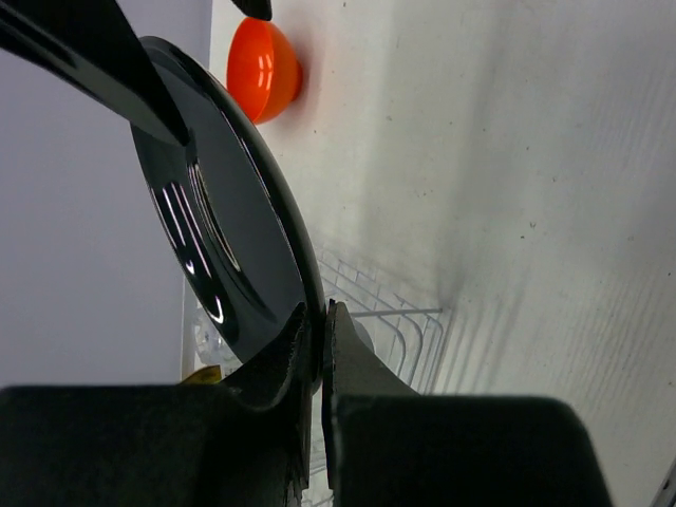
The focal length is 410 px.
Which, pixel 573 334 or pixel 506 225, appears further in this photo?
pixel 506 225

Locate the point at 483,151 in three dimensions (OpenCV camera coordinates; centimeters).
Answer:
(10.0, -7.6, 29.7)

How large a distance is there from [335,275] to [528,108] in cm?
24.7

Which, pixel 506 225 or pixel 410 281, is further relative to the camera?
pixel 410 281

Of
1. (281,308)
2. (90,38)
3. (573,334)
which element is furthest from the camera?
(573,334)

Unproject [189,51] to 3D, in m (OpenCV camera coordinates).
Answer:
(-0.250, -0.331, 0.657)

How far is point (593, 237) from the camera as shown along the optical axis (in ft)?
0.805

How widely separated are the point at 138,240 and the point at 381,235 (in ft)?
1.689

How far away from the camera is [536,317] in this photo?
0.908 ft

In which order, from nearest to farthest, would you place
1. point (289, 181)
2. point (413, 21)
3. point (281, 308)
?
point (281, 308)
point (413, 21)
point (289, 181)

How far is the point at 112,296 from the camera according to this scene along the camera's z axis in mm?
721

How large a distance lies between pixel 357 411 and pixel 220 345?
438 mm

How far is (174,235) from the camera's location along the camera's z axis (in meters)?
0.225

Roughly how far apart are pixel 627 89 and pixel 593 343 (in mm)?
148

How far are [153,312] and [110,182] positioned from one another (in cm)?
25.9

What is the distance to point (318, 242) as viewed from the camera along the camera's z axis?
1.524 feet

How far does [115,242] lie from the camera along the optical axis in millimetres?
693

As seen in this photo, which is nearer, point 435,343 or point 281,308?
point 281,308

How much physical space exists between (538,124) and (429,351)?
0.641ft

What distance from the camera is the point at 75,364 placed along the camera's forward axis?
725 millimetres

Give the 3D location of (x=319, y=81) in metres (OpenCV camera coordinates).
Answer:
(-0.027, -0.187, 0.438)

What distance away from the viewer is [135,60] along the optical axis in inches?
4.34

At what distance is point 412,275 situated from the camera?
359 mm
